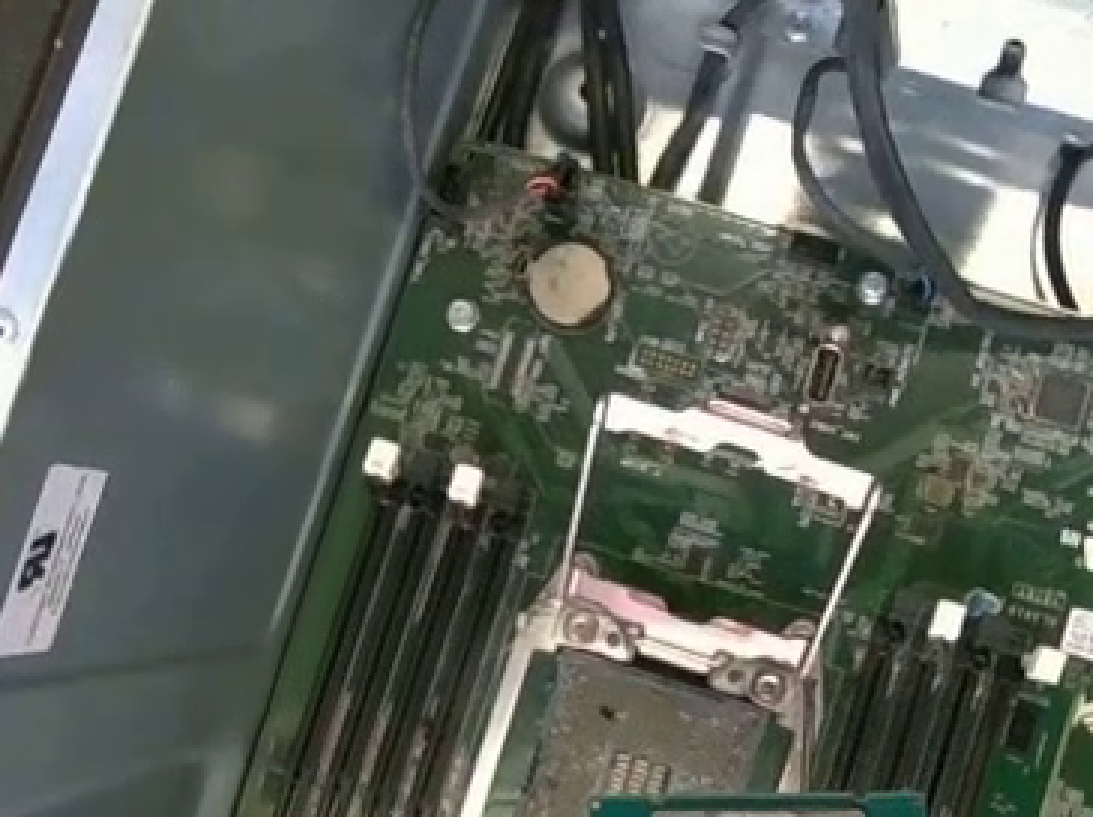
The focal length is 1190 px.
how far is it the cpu cover at [747, 441] to the coin battery at [567, 288]
Answer in a sentence.
Answer: The coin battery lies at a distance from the cpu cover of about 0.073 meters.
I need the width of the coin battery. Answer in a sentence.
Answer: The physical width of the coin battery comes out to 0.022 meters.
From where this photo was taken, how far away is the cpu cover? Answer in a sentence.
Answer: The photo places the cpu cover at a depth of 0.241 meters.
